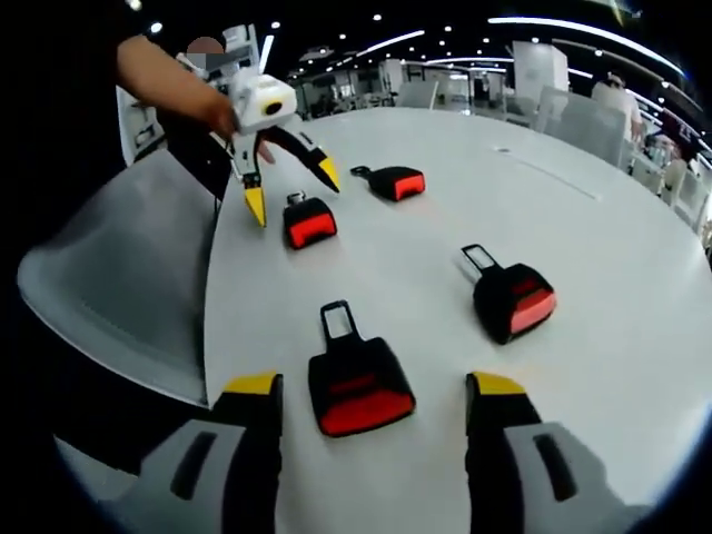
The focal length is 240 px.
range to point (480, 282): 0.15 m.
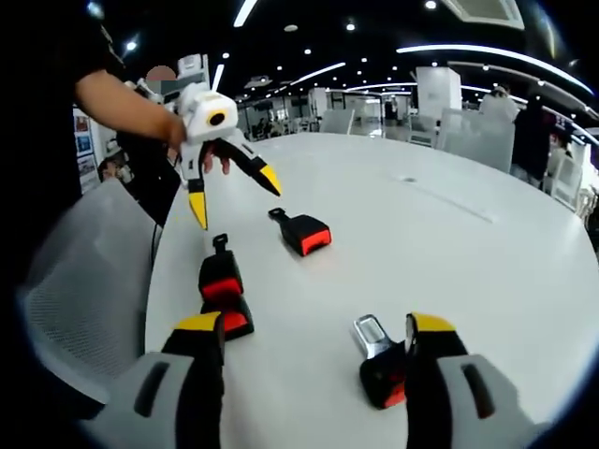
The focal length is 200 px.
range to point (287, 117): 5.55 m.
